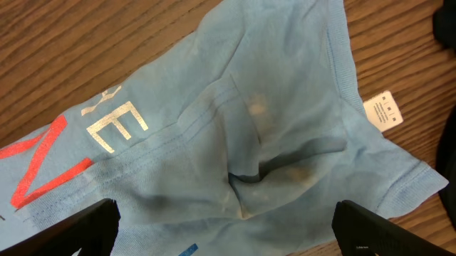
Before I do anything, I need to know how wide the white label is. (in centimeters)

2.3cm

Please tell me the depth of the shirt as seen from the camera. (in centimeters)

15.9cm

